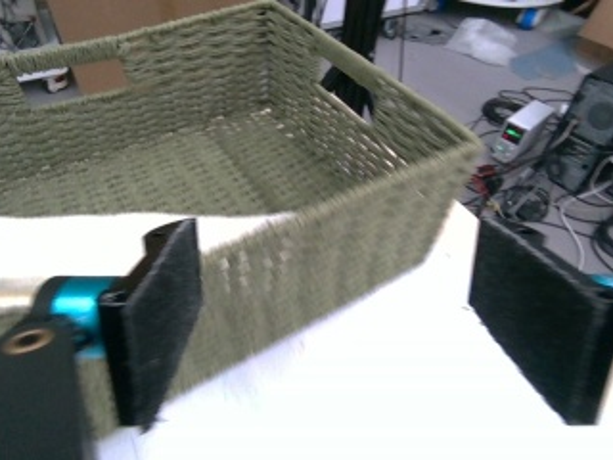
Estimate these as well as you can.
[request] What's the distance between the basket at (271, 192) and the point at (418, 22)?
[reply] ~90.9 inches
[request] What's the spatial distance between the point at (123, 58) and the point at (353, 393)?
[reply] ~12.6 inches
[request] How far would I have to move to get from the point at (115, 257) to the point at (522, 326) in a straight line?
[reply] ~11.2 inches
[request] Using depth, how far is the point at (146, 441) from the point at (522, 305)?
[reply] ~9.1 inches
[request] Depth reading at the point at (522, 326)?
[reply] ~3.4 inches
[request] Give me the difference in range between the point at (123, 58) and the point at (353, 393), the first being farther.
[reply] ~3.1 inches
